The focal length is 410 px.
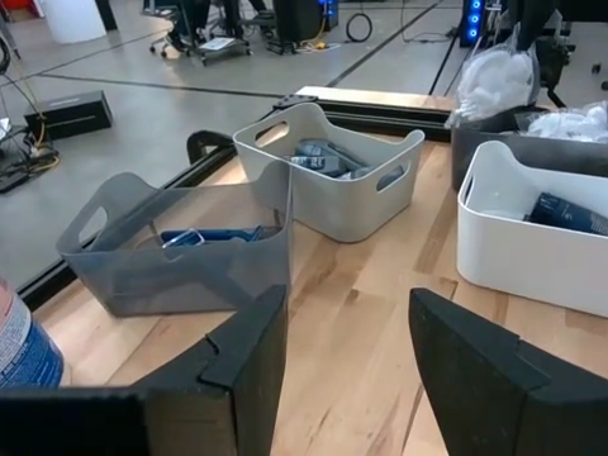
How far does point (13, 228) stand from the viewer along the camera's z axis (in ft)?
7.123

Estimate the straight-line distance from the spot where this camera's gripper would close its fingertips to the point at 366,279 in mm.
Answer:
283

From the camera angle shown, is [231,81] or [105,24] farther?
[105,24]

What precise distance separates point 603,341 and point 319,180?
26.7 centimetres

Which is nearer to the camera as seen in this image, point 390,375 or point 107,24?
point 390,375

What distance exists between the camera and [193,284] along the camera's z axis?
352mm

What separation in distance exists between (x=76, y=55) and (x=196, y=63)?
1.832 meters

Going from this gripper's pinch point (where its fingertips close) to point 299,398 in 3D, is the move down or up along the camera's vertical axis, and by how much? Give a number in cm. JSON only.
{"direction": "down", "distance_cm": 10.4}

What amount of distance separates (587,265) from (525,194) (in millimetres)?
140

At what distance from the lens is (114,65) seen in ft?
15.208

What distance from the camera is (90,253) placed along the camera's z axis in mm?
330

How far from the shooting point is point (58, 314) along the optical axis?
15.46 inches

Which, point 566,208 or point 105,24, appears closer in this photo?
point 566,208

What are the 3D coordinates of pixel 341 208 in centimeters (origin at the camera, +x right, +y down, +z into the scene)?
(3.7, -1.9, 40.4)

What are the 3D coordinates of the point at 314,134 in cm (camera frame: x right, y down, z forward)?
(1.5, -12.5, 55.1)

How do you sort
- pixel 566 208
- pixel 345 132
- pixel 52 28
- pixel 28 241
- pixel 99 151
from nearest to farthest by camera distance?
pixel 566 208 < pixel 345 132 < pixel 28 241 < pixel 99 151 < pixel 52 28

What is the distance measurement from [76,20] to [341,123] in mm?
5601

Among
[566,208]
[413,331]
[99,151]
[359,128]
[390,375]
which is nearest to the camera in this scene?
[413,331]

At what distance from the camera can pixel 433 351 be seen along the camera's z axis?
0.289 feet

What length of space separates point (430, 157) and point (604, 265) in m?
0.302

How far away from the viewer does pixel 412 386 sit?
0.294 metres

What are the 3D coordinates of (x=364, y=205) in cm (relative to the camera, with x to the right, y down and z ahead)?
(5.9, -2.2, 40.2)

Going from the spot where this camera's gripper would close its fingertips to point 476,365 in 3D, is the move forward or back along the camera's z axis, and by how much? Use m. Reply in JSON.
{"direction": "back", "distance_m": 0.038}

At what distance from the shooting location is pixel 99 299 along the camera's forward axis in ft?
1.200

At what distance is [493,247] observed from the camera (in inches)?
12.90

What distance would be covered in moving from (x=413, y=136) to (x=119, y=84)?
168.57 inches

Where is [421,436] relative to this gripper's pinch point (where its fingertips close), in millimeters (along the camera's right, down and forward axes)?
(65, 117, 156)
